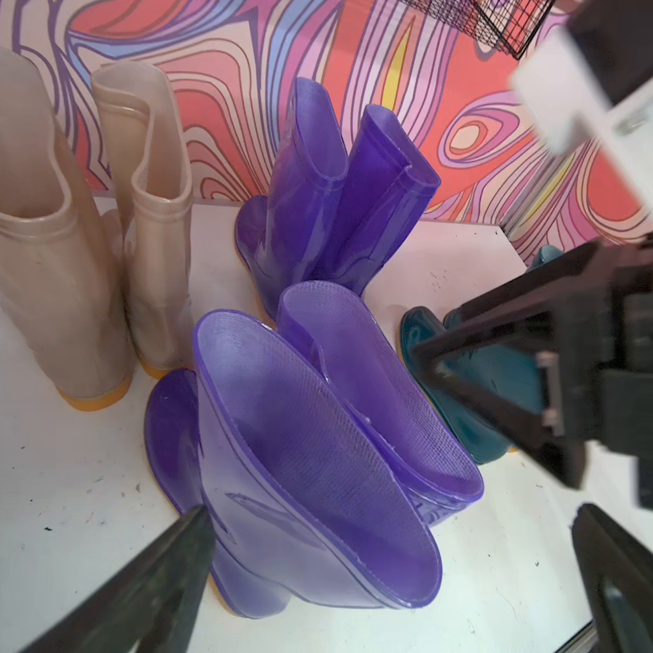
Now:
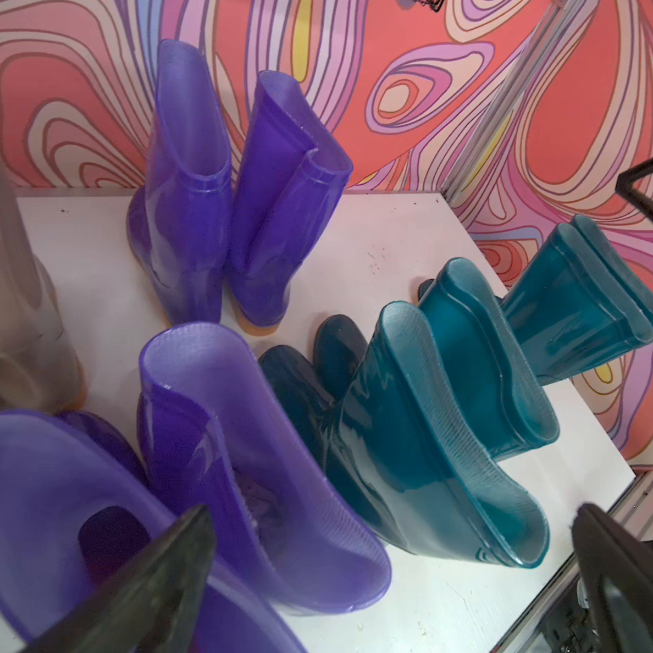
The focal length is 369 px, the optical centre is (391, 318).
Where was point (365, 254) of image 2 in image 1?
[429, 274]
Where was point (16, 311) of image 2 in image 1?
[184, 269]
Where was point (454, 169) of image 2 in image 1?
[514, 204]
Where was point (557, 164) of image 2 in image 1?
[618, 203]
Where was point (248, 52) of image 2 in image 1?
[347, 94]
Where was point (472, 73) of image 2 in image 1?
hidden
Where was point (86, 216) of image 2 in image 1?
[202, 220]
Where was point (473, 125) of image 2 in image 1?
[536, 165]
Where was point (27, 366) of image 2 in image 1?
[171, 321]
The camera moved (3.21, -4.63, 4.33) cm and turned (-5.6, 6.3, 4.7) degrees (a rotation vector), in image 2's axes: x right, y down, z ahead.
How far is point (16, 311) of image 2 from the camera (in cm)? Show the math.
In image 1: (184, 269)
Lens distortion: small
With the camera's turn undone = (184, 269) rotated by (5.6, -6.3, -4.7) degrees = (118, 247)
Shift in x = 118 - 16 = 102 px
Pixels from centre = 118 - 391 = -273 px
Depth = (focal length * move right - pixels from centre * move ahead) / shift = (369 * 3.21 - (-273) * 4.33) / 102 = (1184.49 - (-1182.09)) / 102 = 2366.58 / 102 = 23.2 cm
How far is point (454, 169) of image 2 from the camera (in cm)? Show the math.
In image 1: (514, 204)
Lens distortion: small, but non-square pixels can throw off triangulation
Estimated depth ≈ 92.9 cm
